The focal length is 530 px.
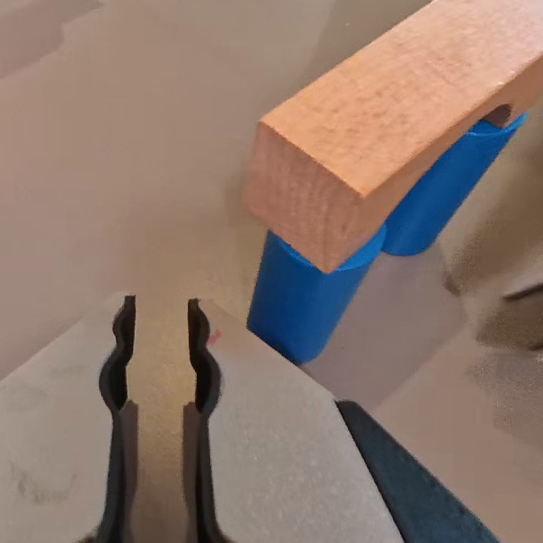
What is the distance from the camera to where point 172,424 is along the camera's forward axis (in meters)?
0.17

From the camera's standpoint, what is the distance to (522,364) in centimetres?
20.2

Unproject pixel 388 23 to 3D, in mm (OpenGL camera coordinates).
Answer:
(52, 119, -302)

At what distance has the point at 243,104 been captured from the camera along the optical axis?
25.8 cm

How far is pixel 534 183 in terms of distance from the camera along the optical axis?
0.826 feet

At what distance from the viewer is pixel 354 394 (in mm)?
186

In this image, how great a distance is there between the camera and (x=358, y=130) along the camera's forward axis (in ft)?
0.40

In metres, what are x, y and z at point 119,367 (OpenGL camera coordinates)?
(-0.032, -0.020, -0.103)

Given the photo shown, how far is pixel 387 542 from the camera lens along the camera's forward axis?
71 mm

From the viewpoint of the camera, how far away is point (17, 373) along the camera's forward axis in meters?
0.09

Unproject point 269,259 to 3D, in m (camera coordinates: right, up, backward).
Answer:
(-0.002, 0.002, -0.152)

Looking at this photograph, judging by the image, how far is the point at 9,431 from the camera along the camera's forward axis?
0.08 meters
